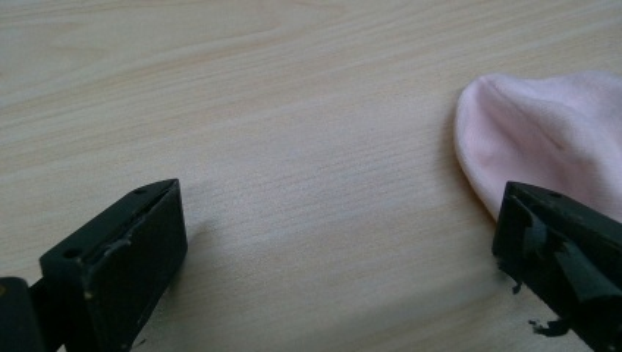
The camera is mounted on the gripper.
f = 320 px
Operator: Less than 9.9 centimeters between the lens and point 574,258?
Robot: yes
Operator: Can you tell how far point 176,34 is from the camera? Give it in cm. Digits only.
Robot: 14.2
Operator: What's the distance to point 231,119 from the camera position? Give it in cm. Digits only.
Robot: 12.2
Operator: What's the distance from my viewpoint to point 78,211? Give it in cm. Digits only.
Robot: 10.6
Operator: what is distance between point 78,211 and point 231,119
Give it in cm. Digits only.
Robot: 6.0
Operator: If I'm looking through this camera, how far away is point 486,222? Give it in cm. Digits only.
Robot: 10.3
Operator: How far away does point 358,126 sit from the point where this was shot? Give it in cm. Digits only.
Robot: 11.9
